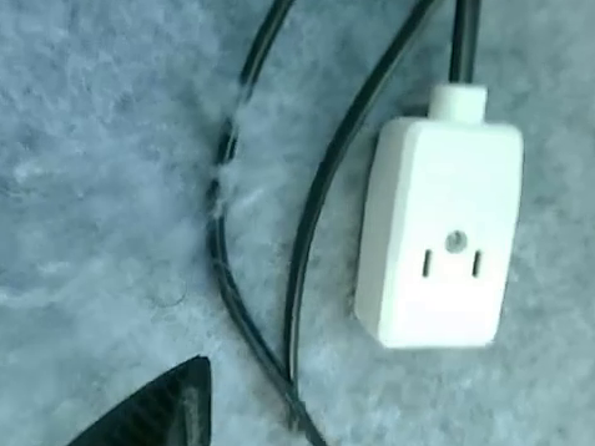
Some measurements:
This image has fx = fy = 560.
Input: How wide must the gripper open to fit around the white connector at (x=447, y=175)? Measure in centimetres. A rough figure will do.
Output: 3
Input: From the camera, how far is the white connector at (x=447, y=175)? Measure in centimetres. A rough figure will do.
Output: 11
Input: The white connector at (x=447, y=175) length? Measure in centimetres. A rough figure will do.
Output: 6
